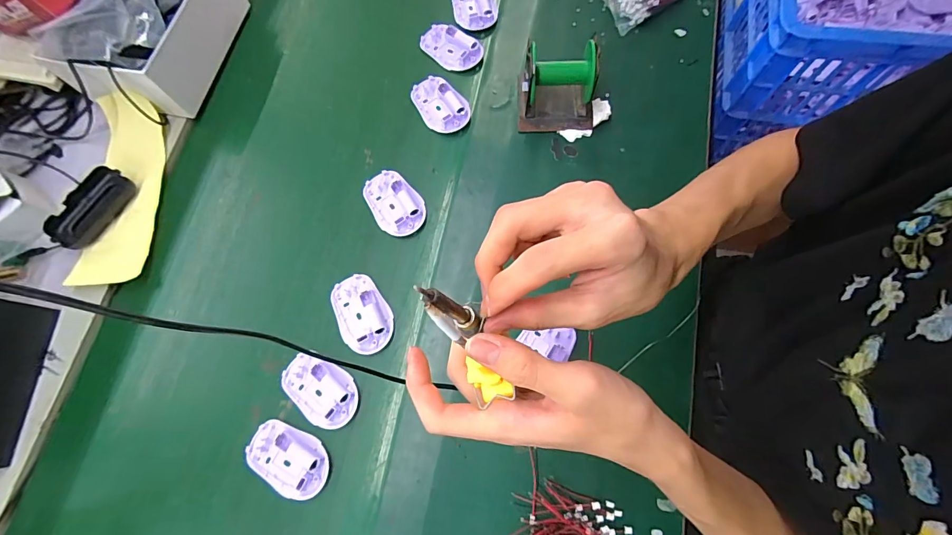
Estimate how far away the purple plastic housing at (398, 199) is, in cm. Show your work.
Endpoints: (377, 174), (414, 233)
True size ≈ 8.8 cm
Size in the image = sqrt((414 - 377)^2 + (233 - 174)^2) = 70 px
Focal length ≈ 410 px
Distance from the camera = focal length * true size / size in the image = 410 * 8.8 / 70 = 51.5 cm
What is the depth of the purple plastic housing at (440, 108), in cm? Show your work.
Endpoints: (425, 78), (457, 131)
True size ≈ 8.5 cm
Size in the image = sqrt((457 - 425)^2 + (131 - 78)^2) = 62 px
Distance from the camera = focal length * true size / size in the image = 410 * 8.5 / 62 = 56.2 cm
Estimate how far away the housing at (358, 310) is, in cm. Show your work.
Endpoints: (343, 280), (380, 351)
True size ≈ 9.6 cm
Size in the image = sqrt((380 - 343)^2 + (351 - 280)^2) = 80 px
Distance from the camera = focal length * true size / size in the image = 410 * 9.6 / 80 = 49.2 cm
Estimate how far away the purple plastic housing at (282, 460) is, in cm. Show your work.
Endpoints: (252, 437), (325, 483)
True size ≈ 9.5 cm
Size in the image = sqrt((325 - 252)^2 + (483 - 437)^2) = 86 px
Distance from the camera = focal length * true size / size in the image = 410 * 9.5 / 86 = 45.3 cm
